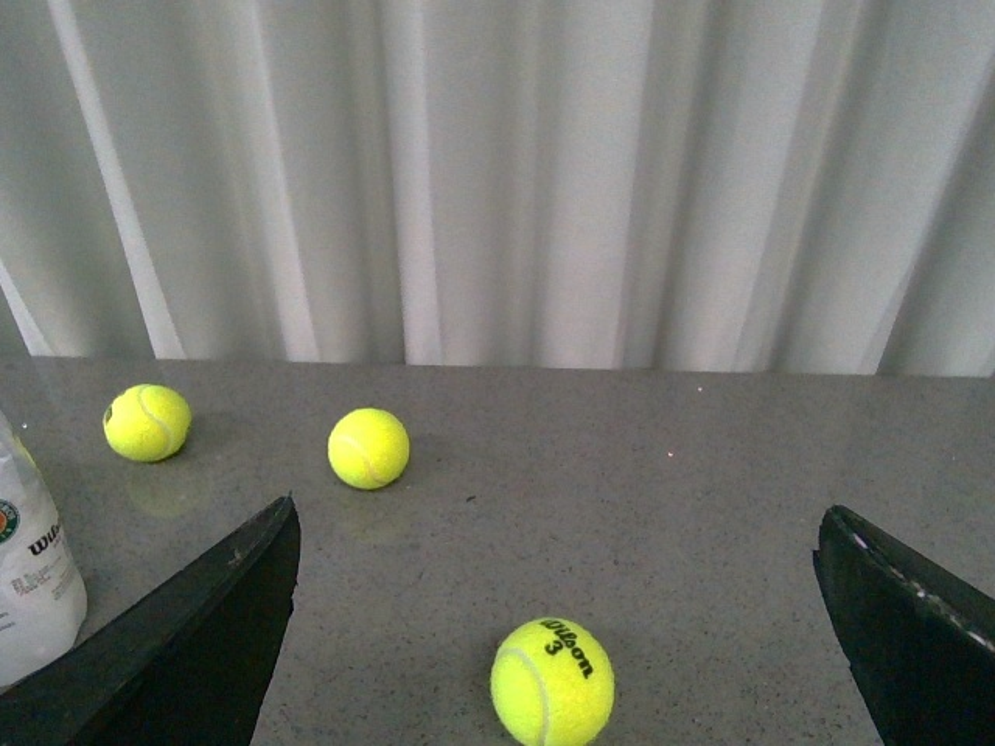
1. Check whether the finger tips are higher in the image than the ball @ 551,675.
yes
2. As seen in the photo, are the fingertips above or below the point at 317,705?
above
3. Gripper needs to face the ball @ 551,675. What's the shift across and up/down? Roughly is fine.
right 2cm, down 21cm
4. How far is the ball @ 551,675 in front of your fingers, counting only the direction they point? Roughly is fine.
12cm
